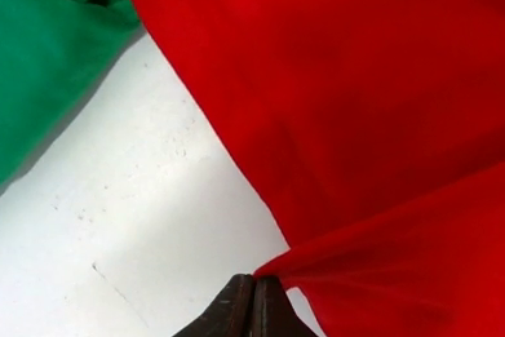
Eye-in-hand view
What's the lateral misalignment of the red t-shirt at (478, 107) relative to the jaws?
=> right 5.8 centimetres
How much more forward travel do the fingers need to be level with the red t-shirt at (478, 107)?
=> 2.4 centimetres
